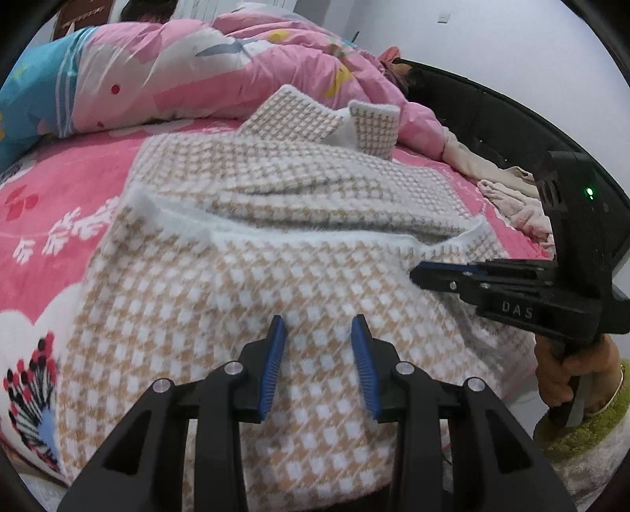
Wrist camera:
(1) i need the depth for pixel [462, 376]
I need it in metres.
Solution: 0.122
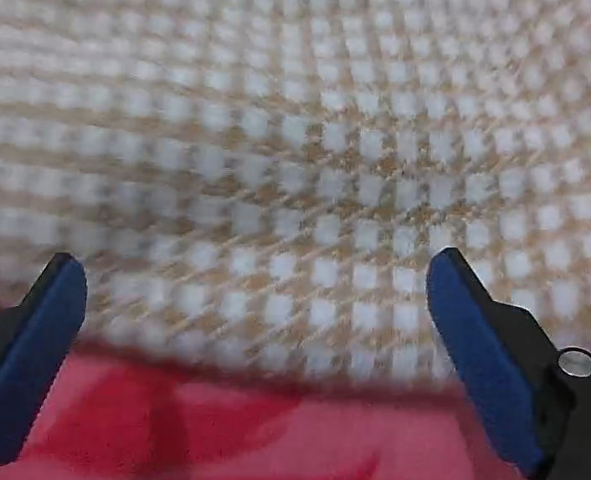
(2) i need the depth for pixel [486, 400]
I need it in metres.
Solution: 0.087
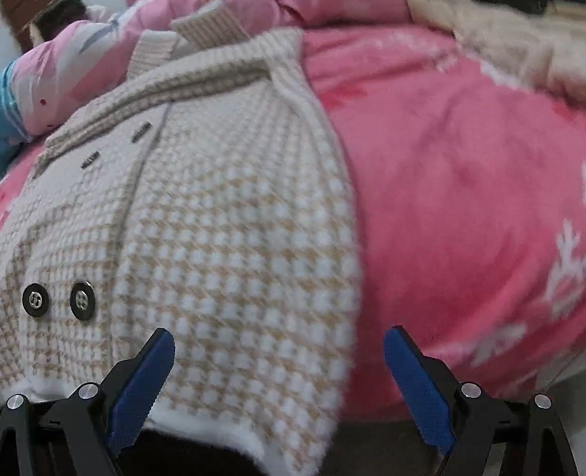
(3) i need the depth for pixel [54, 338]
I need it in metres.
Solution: 0.154
